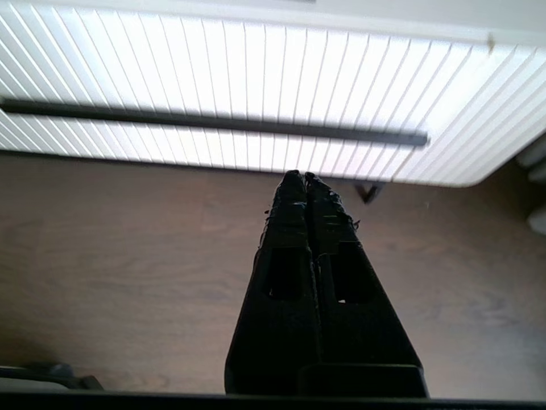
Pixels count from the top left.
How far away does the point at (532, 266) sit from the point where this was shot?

73.6 cm

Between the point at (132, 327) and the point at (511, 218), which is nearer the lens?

the point at (132, 327)

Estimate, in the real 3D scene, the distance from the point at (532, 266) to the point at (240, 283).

58.9 cm

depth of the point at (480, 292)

70.9 cm

